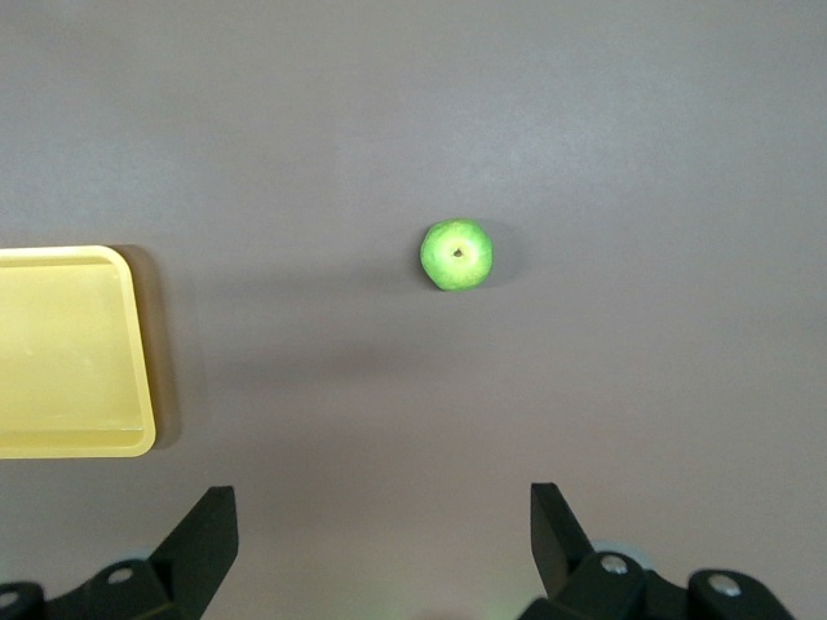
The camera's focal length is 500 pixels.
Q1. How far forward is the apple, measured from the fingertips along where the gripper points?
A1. About 0.357 m

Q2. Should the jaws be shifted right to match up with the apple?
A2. Yes

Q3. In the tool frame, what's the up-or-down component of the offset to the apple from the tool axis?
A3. 0.078 m up

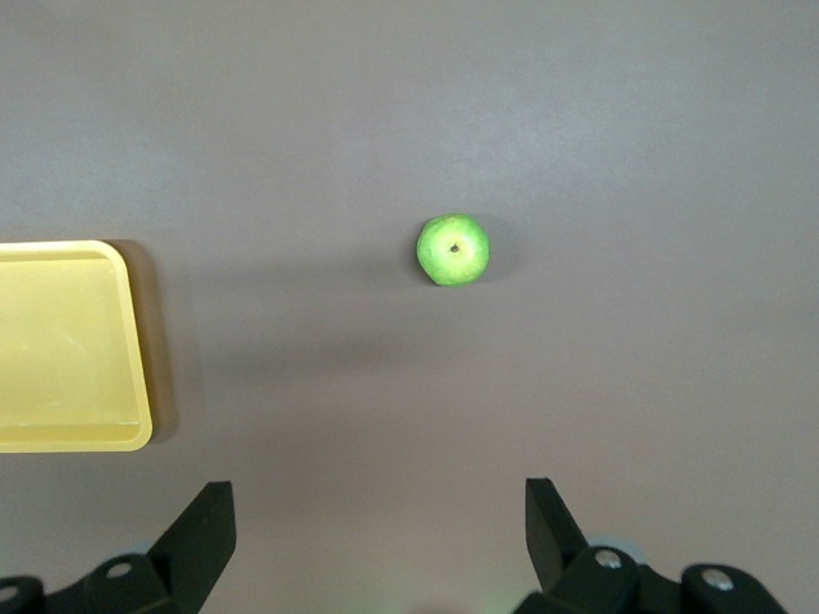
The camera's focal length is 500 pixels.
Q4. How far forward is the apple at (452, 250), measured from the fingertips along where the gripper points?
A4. About 0.349 m

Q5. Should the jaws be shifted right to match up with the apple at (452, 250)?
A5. Yes

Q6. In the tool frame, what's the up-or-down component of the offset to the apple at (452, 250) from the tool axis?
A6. 0.079 m up

